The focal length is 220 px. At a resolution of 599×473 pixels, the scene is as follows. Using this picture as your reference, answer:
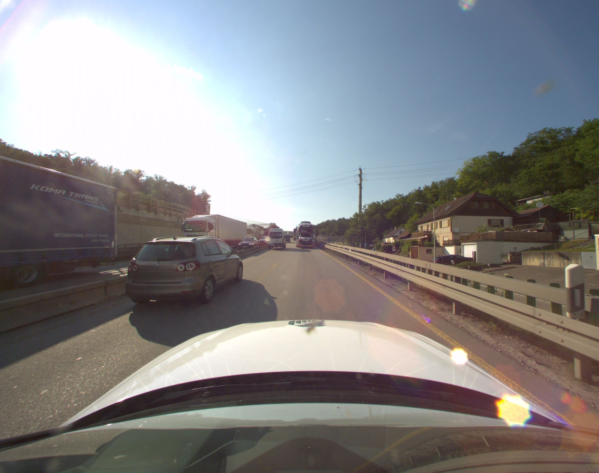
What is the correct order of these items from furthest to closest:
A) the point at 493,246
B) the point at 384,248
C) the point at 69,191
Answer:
the point at 384,248
the point at 493,246
the point at 69,191

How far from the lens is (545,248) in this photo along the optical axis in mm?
22822

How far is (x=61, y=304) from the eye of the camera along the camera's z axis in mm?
4579

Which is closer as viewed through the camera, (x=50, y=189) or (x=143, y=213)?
(x=50, y=189)

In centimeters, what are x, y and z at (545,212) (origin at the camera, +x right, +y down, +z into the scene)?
(3369, -313, 3121)

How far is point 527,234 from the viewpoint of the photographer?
80.4ft

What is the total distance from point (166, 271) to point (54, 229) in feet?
24.7

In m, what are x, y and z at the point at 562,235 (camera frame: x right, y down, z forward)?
(27.70, 0.07, 24.01)

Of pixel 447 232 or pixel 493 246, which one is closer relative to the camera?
pixel 493 246

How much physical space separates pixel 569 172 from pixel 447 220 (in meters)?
50.2

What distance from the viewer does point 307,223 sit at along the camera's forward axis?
1205 inches

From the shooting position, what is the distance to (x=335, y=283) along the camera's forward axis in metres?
7.21

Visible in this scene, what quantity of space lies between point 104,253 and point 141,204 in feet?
46.0

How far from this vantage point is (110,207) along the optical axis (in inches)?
408

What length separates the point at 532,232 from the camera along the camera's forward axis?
2447cm

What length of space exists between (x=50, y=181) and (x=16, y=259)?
2767mm

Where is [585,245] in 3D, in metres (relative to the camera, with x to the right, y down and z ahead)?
(25.37, 0.92, 20.17)

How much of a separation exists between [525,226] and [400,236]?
34697mm

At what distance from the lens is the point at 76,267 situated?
8.96m

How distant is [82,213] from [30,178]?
1952mm

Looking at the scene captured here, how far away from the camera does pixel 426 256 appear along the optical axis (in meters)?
34.8

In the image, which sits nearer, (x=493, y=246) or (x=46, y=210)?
(x=46, y=210)

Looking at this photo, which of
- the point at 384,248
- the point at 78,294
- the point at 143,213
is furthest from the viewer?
the point at 384,248
